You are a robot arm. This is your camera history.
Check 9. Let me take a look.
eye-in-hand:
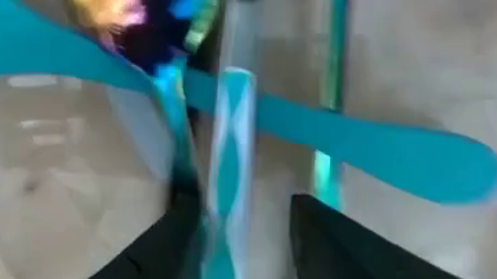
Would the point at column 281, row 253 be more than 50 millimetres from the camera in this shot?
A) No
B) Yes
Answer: B
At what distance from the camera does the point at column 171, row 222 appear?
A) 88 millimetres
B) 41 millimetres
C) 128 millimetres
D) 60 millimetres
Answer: A
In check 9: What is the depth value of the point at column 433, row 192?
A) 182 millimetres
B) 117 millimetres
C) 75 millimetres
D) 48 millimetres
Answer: B
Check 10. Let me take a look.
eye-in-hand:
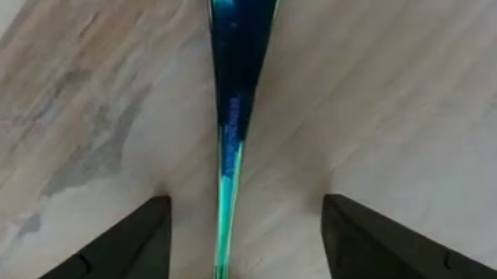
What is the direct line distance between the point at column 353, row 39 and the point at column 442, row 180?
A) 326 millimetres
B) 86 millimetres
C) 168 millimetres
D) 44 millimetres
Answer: D
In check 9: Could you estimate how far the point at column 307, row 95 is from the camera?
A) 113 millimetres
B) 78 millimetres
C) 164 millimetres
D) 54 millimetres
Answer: A
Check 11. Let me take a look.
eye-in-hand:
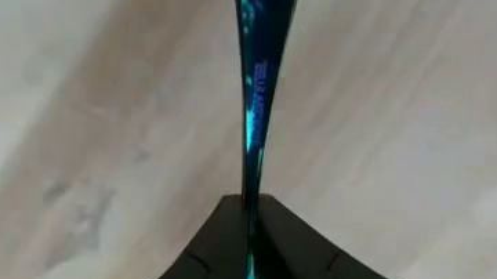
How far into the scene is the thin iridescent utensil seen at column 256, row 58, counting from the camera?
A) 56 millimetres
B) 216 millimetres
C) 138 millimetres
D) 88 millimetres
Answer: D
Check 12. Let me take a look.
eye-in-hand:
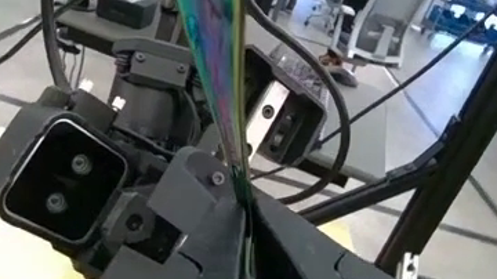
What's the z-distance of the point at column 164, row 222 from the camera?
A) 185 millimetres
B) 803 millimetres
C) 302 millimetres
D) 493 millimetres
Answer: A
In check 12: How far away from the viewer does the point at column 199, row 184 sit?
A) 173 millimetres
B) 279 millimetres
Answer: A
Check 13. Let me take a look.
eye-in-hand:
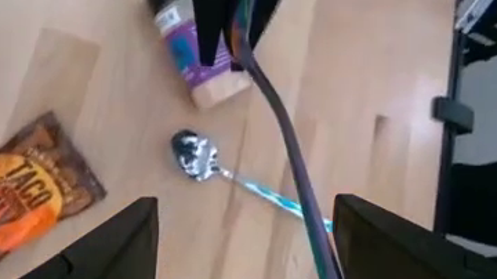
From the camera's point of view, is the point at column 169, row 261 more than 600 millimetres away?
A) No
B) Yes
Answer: A
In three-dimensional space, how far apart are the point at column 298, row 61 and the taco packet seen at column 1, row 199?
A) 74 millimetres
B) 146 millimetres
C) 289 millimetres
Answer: C
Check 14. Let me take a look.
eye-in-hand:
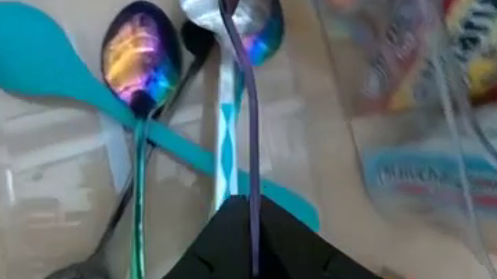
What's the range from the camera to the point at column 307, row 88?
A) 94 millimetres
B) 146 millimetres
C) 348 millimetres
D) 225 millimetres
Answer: D
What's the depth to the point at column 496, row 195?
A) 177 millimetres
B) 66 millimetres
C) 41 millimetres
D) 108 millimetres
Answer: A
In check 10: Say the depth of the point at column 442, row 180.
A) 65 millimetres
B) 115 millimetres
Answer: B
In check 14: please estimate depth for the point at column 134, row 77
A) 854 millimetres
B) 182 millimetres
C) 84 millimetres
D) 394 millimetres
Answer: B
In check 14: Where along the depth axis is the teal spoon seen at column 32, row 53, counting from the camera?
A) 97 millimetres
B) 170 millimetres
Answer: B
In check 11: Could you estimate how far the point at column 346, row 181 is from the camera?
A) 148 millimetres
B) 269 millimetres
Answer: A
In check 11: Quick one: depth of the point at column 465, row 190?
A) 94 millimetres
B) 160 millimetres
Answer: B
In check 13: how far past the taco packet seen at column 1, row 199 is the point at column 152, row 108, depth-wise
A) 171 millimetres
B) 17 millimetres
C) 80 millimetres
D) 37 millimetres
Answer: C
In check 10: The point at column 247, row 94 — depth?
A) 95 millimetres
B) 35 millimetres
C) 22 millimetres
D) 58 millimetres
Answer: A
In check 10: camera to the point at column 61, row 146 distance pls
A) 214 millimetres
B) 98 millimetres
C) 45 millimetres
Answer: B
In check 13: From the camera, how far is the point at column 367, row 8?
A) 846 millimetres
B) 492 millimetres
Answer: B
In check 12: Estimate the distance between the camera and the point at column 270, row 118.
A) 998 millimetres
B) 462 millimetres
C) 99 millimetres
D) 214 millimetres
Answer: D
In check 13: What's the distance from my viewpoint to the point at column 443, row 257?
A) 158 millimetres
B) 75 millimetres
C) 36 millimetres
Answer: B
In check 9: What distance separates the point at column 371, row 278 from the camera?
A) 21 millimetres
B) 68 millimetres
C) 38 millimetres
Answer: B
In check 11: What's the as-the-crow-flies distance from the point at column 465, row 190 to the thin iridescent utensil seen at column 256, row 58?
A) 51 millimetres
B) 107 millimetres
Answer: B
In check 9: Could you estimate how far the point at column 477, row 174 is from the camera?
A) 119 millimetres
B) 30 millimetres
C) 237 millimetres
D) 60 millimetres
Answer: A
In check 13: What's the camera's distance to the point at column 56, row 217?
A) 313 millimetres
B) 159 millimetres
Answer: A
